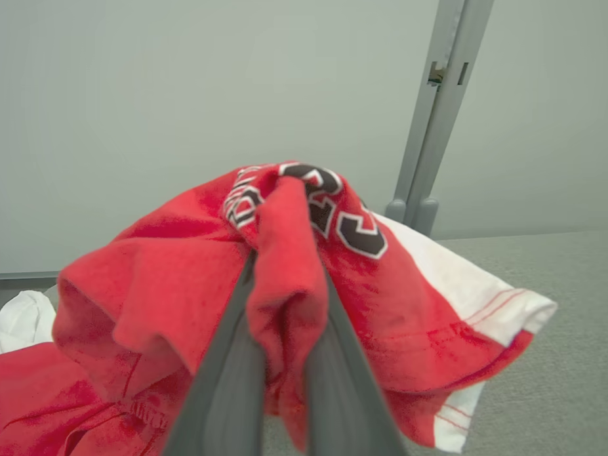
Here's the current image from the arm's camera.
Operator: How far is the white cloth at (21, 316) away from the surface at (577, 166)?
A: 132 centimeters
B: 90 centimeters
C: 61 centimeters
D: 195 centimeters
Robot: B: 90 centimeters
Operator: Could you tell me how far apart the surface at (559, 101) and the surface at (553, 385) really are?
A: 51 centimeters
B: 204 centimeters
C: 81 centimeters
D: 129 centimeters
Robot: A: 51 centimeters
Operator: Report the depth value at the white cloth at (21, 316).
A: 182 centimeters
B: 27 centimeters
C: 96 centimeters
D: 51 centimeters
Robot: B: 27 centimeters
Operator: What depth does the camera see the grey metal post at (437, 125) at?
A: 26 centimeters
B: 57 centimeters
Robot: B: 57 centimeters
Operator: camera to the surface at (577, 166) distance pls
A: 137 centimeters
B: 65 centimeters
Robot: B: 65 centimeters
